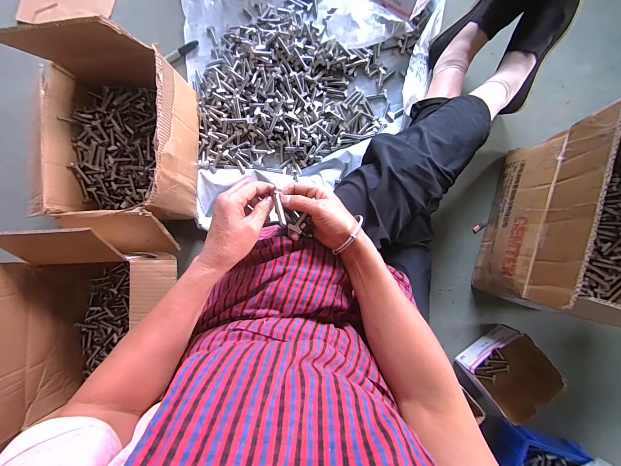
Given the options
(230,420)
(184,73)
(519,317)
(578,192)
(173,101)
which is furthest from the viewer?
(184,73)

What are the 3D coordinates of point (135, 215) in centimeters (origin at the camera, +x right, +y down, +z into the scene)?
(-34.8, -3.5, 52.5)

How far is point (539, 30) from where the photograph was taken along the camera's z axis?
52.7 cm

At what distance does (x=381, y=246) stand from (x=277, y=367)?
278 millimetres

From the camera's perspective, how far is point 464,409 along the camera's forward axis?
0.943 feet

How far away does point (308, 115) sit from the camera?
65.9 cm

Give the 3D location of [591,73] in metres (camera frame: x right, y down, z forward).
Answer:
(0.713, -0.405, 0.670)

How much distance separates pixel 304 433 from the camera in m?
0.176

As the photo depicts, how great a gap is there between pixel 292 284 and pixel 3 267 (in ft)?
1.880

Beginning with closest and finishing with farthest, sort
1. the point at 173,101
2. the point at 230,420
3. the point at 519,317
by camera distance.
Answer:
the point at 230,420 < the point at 173,101 < the point at 519,317

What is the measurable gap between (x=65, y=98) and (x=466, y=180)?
0.954 m

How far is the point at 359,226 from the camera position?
34.3cm

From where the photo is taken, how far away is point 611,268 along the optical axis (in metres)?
0.529

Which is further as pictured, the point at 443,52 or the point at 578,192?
the point at 443,52

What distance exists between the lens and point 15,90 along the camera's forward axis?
73.1cm

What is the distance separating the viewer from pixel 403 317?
1.046 feet

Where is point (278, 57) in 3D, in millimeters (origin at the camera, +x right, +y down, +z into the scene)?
(-79, -435, 653)

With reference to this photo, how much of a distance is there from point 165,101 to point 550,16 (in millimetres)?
776

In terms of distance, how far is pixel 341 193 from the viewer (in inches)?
16.39

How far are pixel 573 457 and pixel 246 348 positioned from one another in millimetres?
772

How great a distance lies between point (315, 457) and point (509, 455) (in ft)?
2.297

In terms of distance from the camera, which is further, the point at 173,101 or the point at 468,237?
the point at 468,237
